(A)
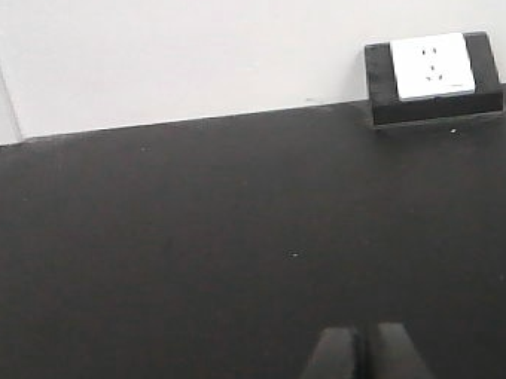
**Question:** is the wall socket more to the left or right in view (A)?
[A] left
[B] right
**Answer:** [B]

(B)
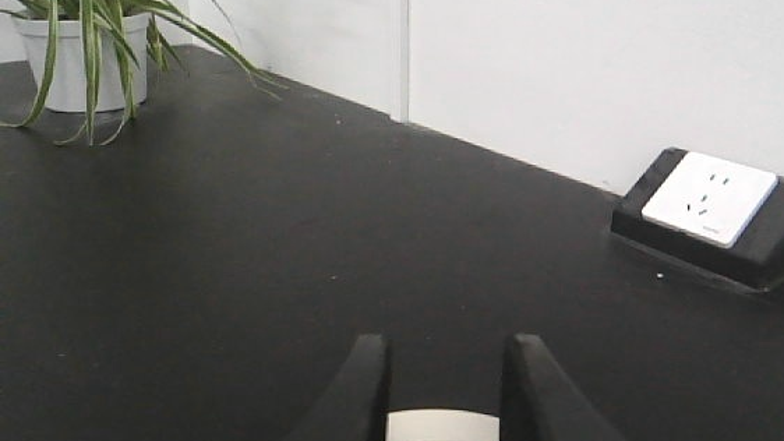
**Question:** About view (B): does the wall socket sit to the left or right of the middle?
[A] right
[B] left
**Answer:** [A]

